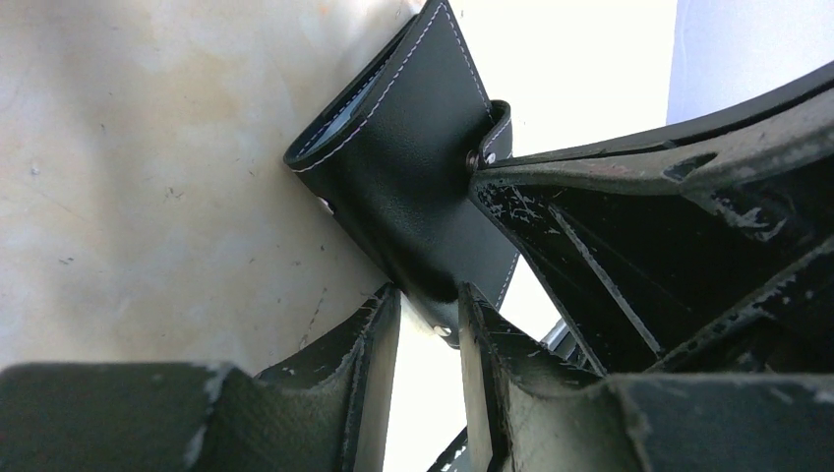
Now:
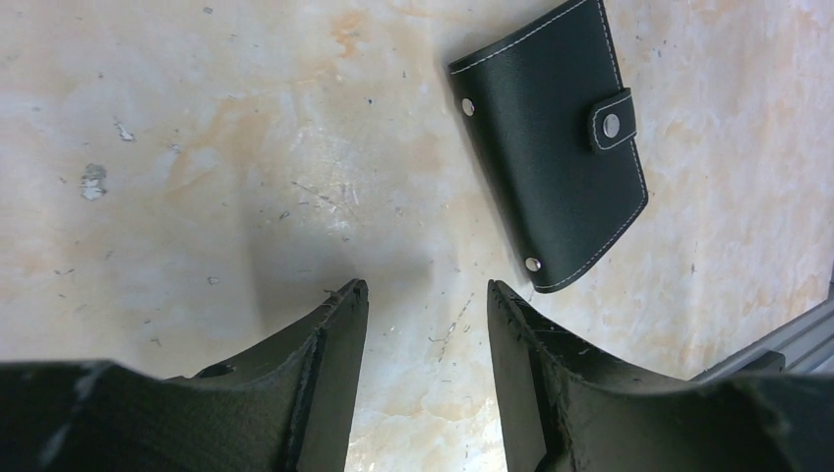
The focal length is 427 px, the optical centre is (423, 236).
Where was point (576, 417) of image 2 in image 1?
on the gripper
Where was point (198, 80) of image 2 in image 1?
out of view
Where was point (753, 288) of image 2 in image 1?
hidden
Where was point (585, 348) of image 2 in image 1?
on the gripper
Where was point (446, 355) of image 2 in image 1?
hidden
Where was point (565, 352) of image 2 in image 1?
on the gripper
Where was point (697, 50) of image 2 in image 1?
out of view
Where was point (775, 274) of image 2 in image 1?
hidden
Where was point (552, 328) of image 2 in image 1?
on the gripper
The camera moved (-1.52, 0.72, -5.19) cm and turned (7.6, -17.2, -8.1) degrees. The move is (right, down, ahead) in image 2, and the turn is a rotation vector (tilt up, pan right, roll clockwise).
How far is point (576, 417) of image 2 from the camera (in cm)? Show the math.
Match in image 1: it moves with the camera, so can't triangulate
Estimated depth ≈ 6.1 cm
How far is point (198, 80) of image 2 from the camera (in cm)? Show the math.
Match in image 1: out of view, so can't triangulate
Estimated depth ≈ 11.8 cm
